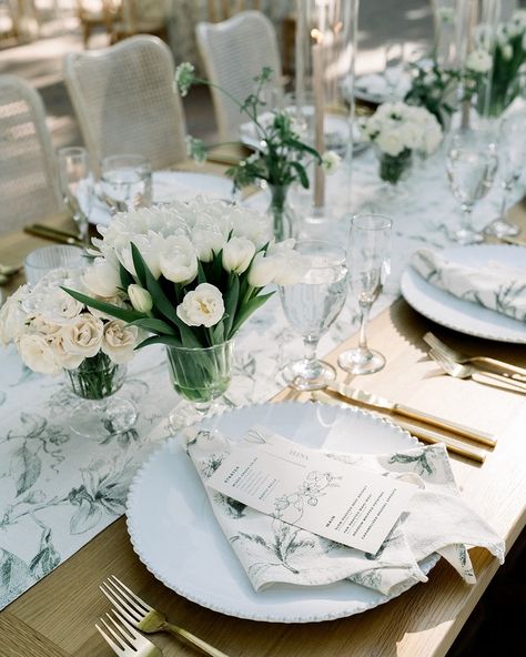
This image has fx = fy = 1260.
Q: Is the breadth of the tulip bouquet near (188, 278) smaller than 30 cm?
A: Yes.
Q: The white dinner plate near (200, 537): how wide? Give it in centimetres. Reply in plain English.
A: The true width of the white dinner plate near (200, 537) is 28 cm.
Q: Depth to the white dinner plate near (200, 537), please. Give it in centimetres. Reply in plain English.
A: In camera coordinates, the white dinner plate near (200, 537) has a depth of 122 cm.
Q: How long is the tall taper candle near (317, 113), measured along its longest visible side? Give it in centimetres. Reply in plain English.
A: Measured along its longest side, the tall taper candle near (317, 113) is about 27 cm.
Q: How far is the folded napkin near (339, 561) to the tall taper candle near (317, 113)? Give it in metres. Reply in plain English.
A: The segment joining the folded napkin near (339, 561) and the tall taper candle near (317, 113) has a length of 0.93 m.
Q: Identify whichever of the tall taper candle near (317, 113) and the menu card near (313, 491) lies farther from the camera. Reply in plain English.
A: Of the tall taper candle near (317, 113) and the menu card near (313, 491), the one sitting further away is the tall taper candle.
